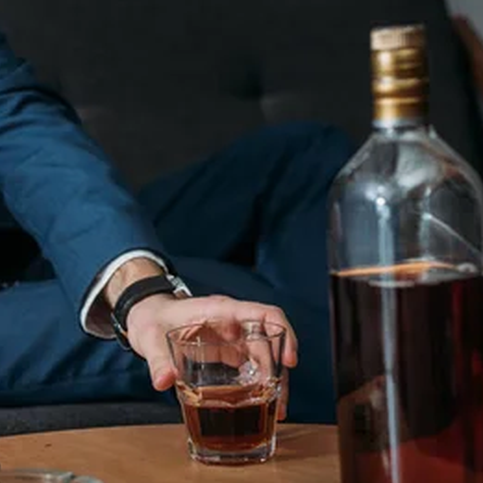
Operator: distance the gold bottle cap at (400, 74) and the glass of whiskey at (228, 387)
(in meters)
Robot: I'd say 0.37 m.
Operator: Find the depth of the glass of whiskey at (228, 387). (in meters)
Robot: I'd estimate 1.77 m.
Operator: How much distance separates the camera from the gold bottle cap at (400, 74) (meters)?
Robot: I'd say 1.46 m.
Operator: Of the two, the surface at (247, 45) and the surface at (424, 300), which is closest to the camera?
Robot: Pretty sure it's the surface at (424, 300).
